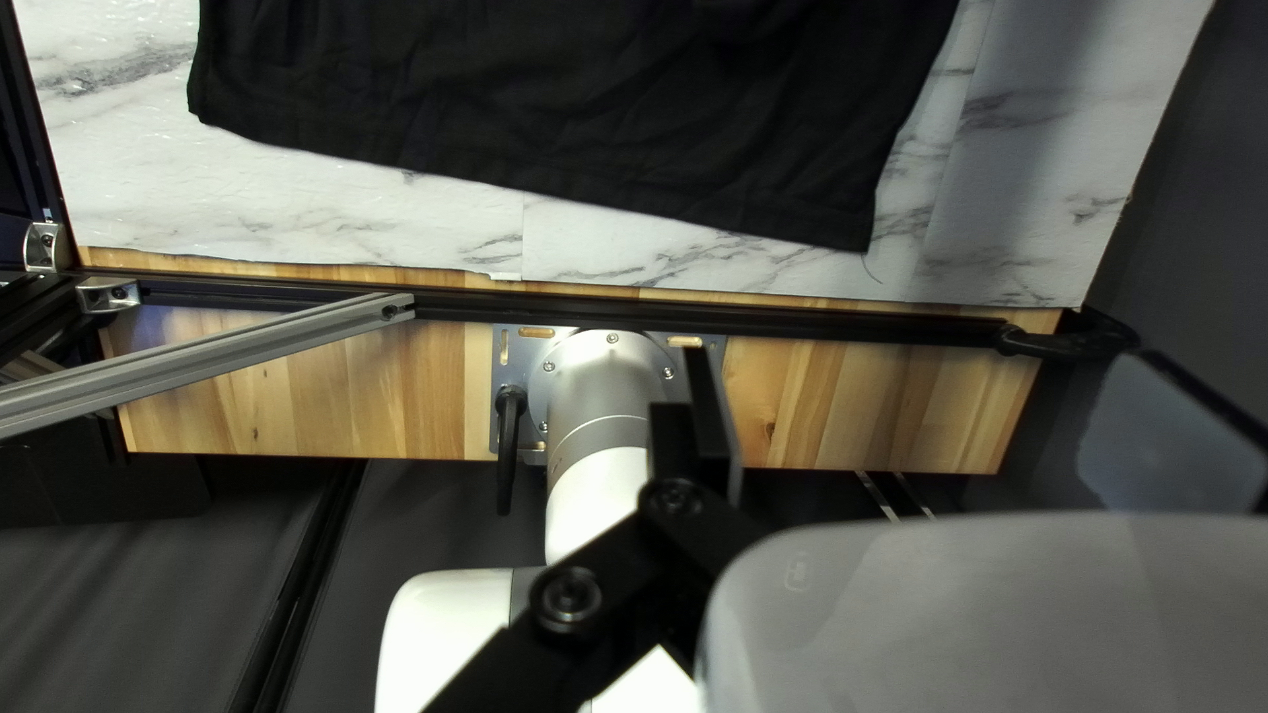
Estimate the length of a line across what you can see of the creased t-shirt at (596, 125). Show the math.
True size ≈ 46.1 cm
Endpoints: (216, 125), (900, 125)
Size in pixels = 900 − 216 = 684 px
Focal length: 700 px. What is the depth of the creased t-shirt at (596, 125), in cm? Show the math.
Depth = focal length × true size ÷ size in pixels = 700 × 46.1 ÷ 684 = 47.2 cm
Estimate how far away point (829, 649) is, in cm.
6.8
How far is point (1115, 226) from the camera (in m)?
0.545
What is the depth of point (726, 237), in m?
0.523
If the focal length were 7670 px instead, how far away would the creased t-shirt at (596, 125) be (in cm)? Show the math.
Depth = focal length × true size ÷ size in pixels = 7670 × 46.1 ÷ 684 = 516.9 cm
